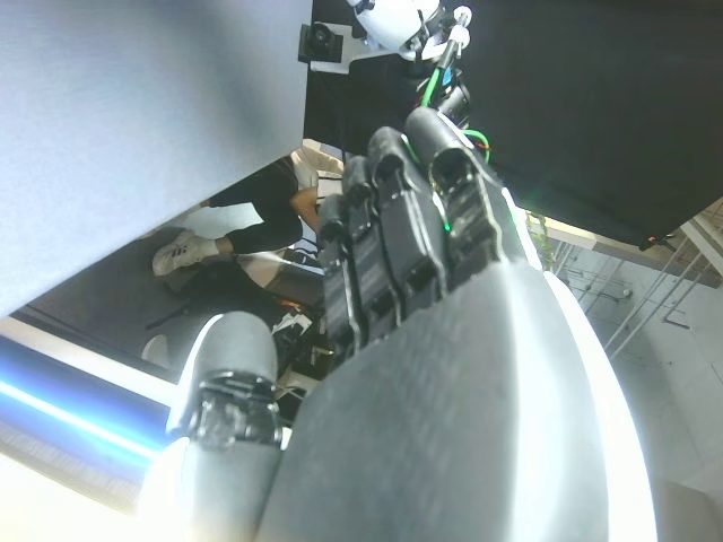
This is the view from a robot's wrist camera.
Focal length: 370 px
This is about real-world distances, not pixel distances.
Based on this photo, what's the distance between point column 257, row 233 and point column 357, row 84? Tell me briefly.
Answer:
Roughly 0.553m in a straight line.
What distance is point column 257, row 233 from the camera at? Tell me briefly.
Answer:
Roughly 1.154m from the viewpoint.
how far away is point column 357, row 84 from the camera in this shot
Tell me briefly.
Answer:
Its depth is about 0.816m.
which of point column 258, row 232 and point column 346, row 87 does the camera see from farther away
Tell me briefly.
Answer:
Point column 258, row 232 is farther.
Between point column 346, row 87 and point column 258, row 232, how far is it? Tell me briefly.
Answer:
About 0.525m.
